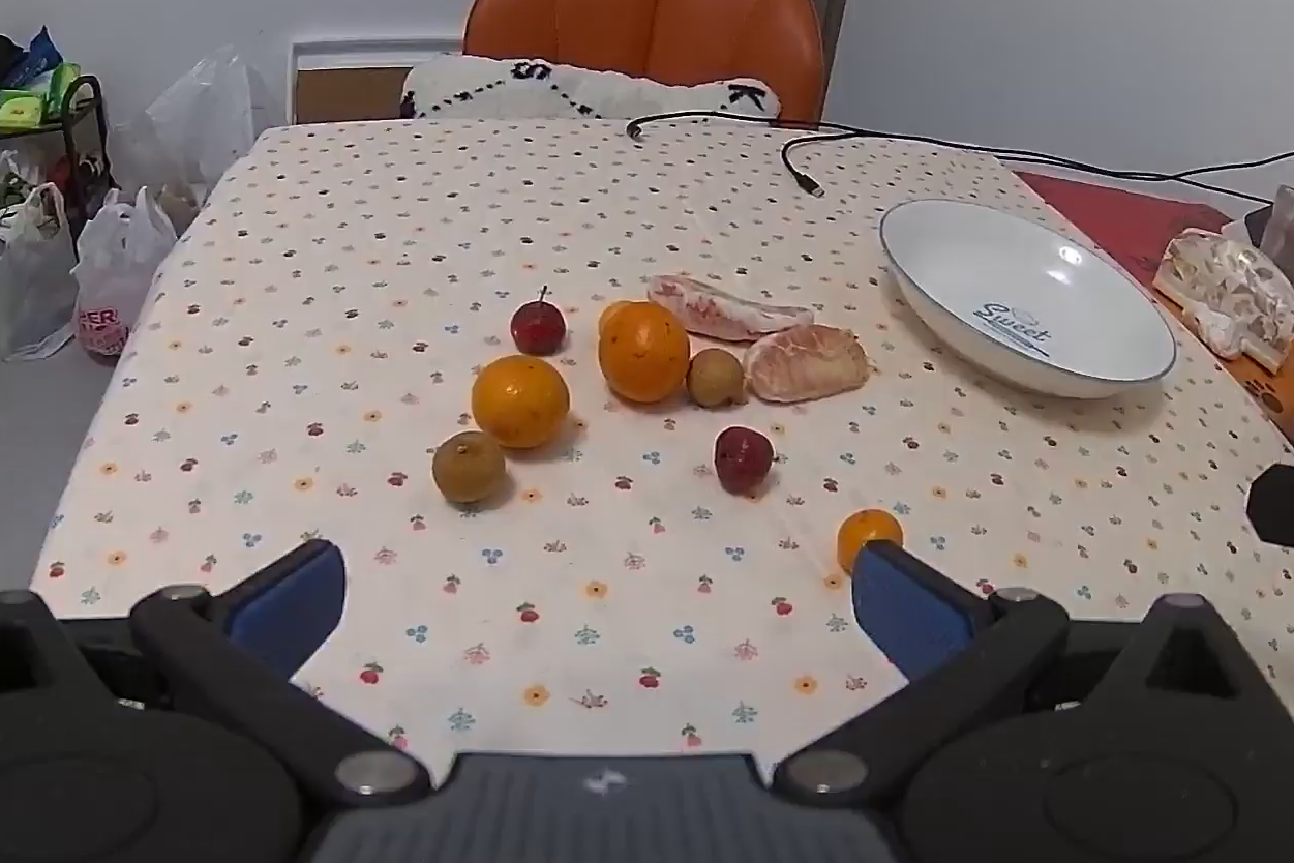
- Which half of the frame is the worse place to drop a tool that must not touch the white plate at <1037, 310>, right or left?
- right
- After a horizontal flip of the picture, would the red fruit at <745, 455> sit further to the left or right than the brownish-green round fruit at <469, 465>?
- left
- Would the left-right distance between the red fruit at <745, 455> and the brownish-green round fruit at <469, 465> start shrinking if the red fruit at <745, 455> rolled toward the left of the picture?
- yes
